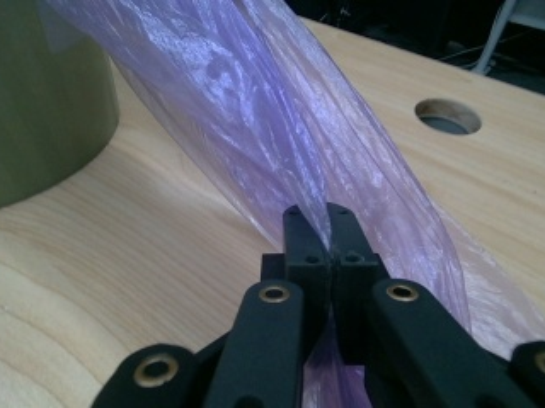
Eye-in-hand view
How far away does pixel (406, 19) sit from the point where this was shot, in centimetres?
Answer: Estimated at 162.7 cm.
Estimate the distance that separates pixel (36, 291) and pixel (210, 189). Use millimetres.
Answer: Looks like 98 mm.
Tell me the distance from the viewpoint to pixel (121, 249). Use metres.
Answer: It's 0.187 m away.
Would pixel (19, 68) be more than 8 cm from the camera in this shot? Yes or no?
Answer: yes
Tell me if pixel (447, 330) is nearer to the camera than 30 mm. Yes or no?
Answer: no
